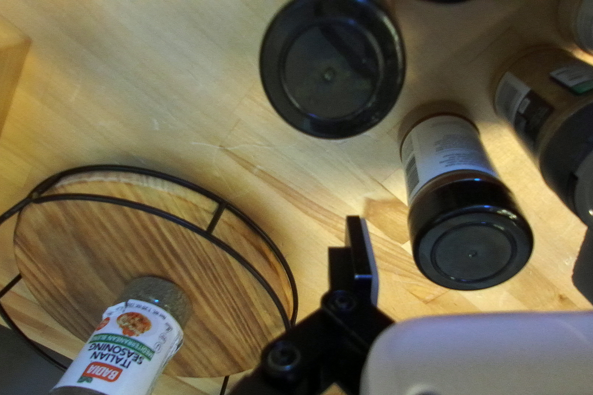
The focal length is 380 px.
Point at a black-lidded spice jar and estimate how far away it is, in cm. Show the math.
Pixel: (469, 228)
Opposite edges: (409, 228), (499, 180)
Apparent size = √((499 − 409)² + (228 − 180)²) = 102 px
Actual size ≈ 3.9 cm
Distance = focal length × actual size / apparent size = 380 × 3.9 / 102 = 14.5 cm
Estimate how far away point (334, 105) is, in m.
0.120
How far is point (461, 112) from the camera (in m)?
0.226
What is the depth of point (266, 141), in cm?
25.3
